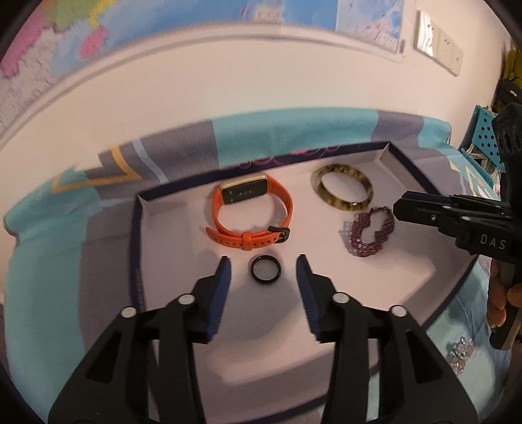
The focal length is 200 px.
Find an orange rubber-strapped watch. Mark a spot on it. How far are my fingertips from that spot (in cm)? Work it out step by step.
Where the fingertips would meet: at (261, 262), depth ≈ 13.1 cm
Orange rubber-strapped watch: at (234, 192), depth ≈ 16.8 cm
Ahead = object depth − fingertip depth = 16.8 − 13.1 = 3.7 cm
Right of the fingertips ≈ -2.3 cm
Down from the fingertips ≈ -5.0 cm
Total distance = √(ahead² + right² + down²) = √(3.7² + (-2.3)² + (-5.0)²) = 6.6 cm
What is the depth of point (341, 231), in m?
0.164
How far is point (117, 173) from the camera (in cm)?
18.8
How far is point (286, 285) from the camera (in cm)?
13.6
